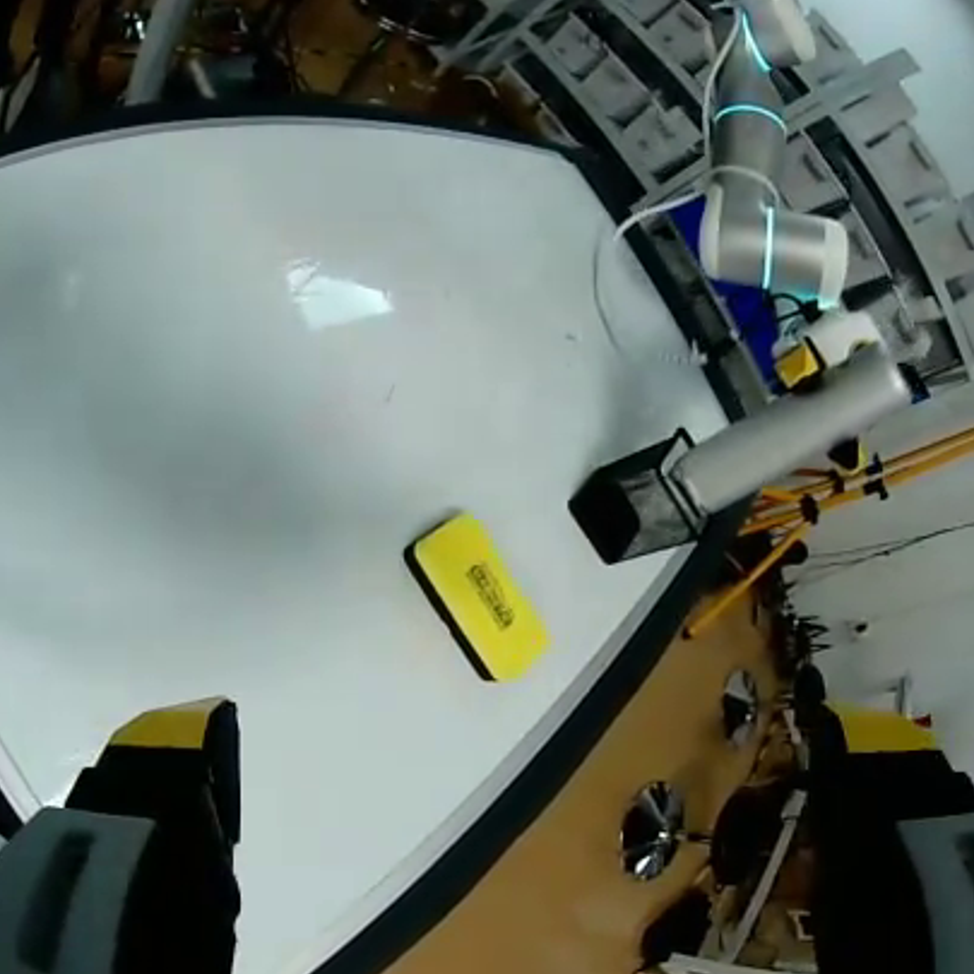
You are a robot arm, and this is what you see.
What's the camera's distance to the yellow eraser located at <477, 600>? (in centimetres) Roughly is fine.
Roughly 31cm from the viewpoint.

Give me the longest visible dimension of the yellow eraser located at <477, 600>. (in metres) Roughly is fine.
It measures roughly 0.11m.

